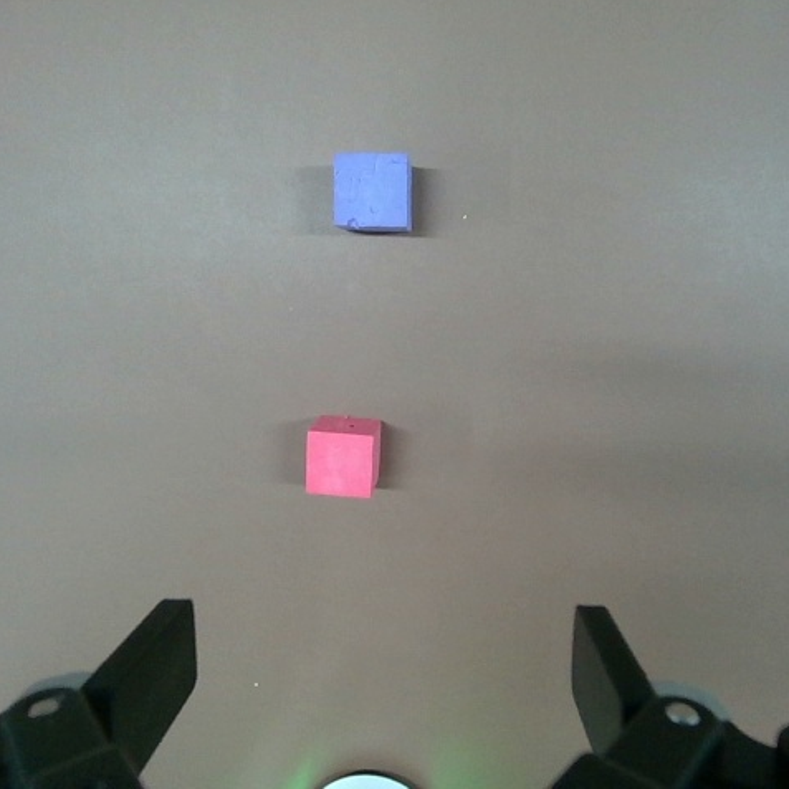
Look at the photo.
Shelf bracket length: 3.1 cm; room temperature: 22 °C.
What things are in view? A blue cube, a pink cube and two black gripper fingers are in view over a plain grey-brown surface, with part of a pale round object at the bottom edge.
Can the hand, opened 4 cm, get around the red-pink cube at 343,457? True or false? false
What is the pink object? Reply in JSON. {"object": "cube"}
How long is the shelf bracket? 3.1 cm
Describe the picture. Seen from above, two small coloured cubes sit apart on a plain grey-brown surface, with a black gripper's fingers at the lower corners.
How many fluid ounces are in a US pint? There are 16 US fluid ounces in a US pint.
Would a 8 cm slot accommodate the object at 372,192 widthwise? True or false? true
